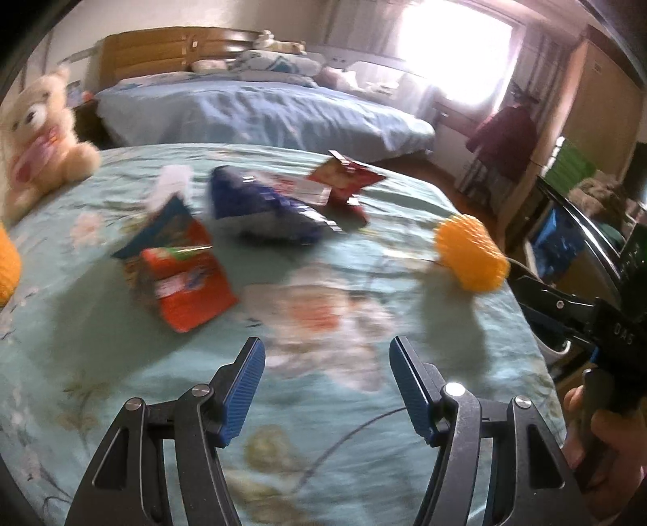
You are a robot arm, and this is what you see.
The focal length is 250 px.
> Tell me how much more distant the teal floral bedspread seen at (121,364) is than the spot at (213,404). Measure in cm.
From the viewpoint, the teal floral bedspread seen at (121,364) is farther than the spot at (213,404) by approximately 4.6 cm.
